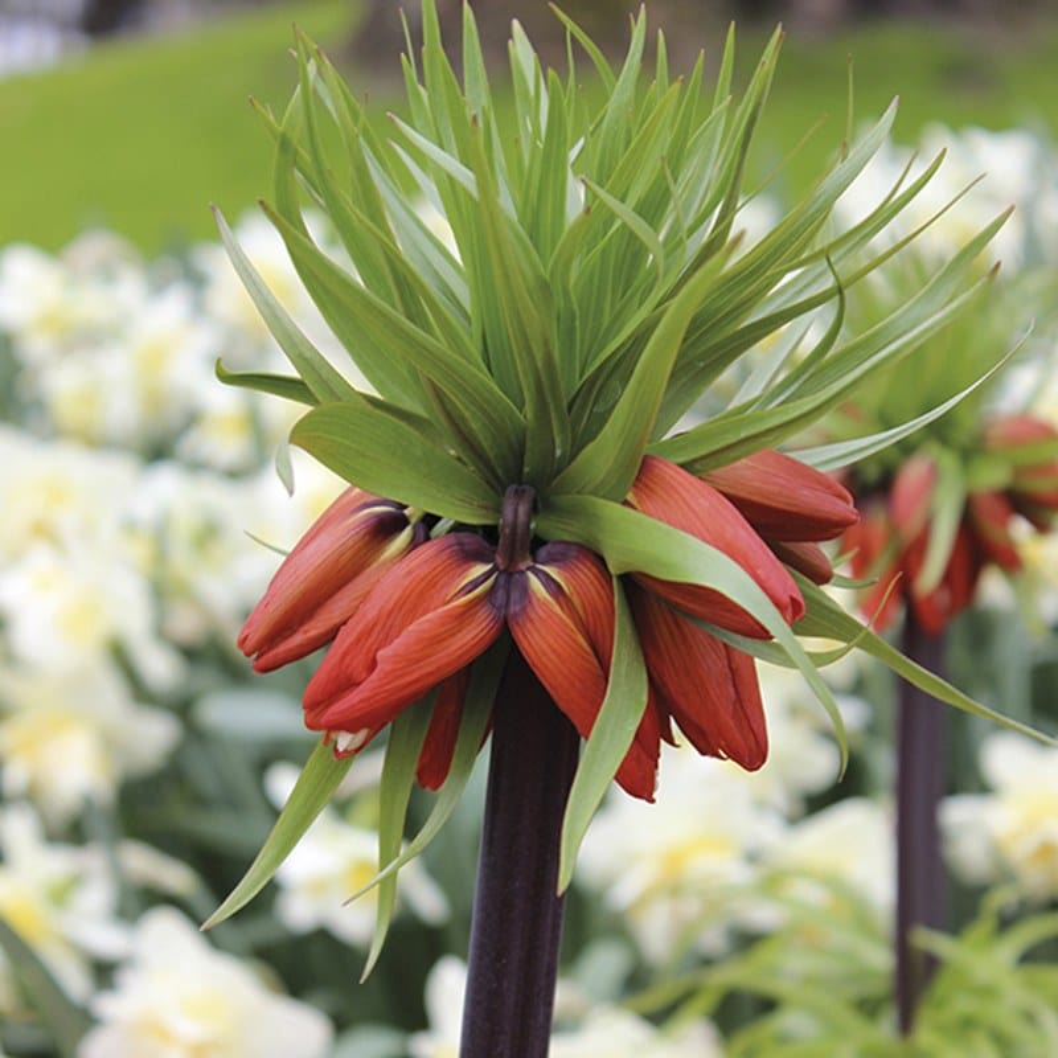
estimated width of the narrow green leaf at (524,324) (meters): 0.012
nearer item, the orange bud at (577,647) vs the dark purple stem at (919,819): orange bud
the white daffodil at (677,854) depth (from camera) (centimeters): 104.0
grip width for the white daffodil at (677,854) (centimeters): 7.7
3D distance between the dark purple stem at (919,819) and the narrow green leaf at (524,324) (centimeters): 40.0
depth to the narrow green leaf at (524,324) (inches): 21.7
